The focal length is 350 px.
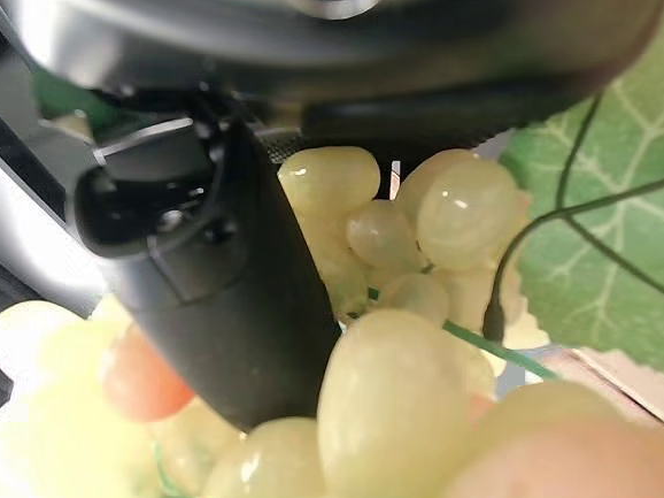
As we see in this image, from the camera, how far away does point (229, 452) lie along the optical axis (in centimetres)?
7.1

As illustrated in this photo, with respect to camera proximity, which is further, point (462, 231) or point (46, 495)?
point (462, 231)

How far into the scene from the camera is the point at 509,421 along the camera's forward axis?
1.84 inches

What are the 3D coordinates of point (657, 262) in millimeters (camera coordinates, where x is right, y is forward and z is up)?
(72, 78, -3)

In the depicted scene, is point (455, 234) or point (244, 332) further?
point (455, 234)

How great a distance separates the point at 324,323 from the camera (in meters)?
0.08

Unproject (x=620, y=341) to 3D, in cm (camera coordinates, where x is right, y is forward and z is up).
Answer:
(7.5, 9.0, -2.4)

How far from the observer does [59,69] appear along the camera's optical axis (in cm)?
4.8

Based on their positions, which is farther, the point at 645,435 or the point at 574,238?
the point at 574,238

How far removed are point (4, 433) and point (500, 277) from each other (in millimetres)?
120

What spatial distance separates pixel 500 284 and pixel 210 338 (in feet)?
0.28

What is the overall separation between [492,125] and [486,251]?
0.04m

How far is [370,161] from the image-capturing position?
0.10 metres

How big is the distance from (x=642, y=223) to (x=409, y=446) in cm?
7.4

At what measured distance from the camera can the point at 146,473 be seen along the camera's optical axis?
7.3cm

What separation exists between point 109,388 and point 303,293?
0.04m

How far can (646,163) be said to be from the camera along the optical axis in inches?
2.74

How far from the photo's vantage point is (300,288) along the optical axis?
0.07 meters

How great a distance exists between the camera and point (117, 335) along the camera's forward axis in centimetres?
6.8

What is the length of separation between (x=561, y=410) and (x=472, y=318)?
0.06 meters

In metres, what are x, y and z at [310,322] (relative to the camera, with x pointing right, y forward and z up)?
(-0.005, 0.076, -0.017)
